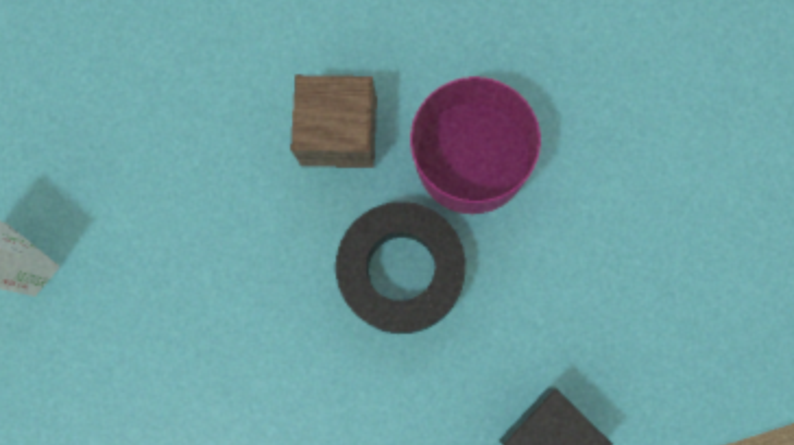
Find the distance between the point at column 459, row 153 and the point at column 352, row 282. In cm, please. Approx. 8.3 cm.
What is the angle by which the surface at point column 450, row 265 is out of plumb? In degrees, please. Approx. 90°.
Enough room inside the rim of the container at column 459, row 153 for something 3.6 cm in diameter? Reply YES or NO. YES.
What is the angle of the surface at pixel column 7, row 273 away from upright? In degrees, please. Approx. 0°.
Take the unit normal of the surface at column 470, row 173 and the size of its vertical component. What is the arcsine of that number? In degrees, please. Approx. 90°.
